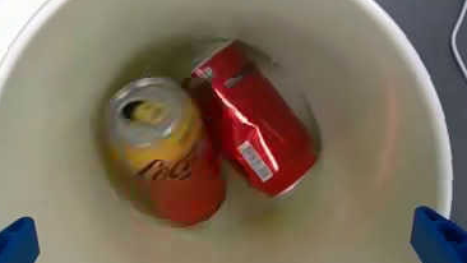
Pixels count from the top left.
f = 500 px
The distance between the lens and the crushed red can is 38.0 centimeters.
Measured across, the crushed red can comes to 6.1 centimeters.
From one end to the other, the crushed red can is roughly 11.8 centimeters.
